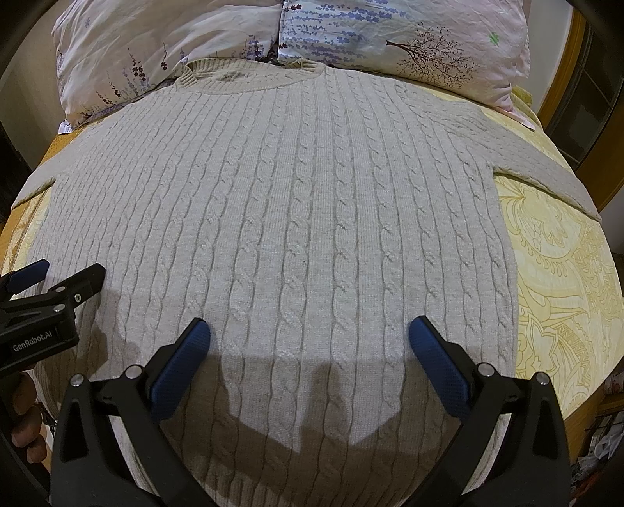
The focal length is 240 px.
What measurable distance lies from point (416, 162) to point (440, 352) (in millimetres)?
144

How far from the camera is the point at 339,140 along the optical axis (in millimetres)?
176

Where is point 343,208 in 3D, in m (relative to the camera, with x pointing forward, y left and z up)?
(0.143, -0.020, 0.028)

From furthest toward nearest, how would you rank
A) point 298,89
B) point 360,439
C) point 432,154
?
point 298,89 > point 432,154 > point 360,439

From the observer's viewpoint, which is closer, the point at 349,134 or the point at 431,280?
the point at 431,280

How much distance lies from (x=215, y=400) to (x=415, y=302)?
0.112 metres

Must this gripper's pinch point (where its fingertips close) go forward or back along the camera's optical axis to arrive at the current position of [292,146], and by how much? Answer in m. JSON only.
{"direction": "forward", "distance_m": 0.043}

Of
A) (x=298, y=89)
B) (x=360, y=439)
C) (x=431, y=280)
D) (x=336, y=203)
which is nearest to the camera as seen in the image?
(x=360, y=439)

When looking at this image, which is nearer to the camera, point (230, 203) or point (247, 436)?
point (247, 436)

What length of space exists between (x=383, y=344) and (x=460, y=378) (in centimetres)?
4.7

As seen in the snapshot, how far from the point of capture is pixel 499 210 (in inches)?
5.55

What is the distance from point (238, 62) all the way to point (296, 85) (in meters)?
0.121

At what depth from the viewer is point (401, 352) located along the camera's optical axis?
0.104m

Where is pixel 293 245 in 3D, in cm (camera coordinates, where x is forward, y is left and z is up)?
(13.1, 1.0, 0.5)

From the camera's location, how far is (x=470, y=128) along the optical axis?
20.1 centimetres

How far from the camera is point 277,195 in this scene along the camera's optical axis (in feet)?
0.486

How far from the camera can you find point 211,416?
89 mm

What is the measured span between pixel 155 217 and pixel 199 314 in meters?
0.082

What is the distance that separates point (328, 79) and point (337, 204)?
210mm

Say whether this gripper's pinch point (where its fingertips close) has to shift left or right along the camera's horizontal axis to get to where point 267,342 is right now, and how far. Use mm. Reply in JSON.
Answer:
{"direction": "left", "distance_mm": 22}

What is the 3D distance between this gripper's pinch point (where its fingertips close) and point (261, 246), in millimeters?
50

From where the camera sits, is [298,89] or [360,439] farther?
[298,89]

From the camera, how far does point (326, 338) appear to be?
10.8cm

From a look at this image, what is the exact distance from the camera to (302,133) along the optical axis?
181 mm

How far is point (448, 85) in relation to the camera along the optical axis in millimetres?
250

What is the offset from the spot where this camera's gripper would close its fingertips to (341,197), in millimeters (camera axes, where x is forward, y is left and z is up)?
(18, -18, 72)

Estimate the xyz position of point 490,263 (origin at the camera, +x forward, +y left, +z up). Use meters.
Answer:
(0.122, -0.116, -0.006)
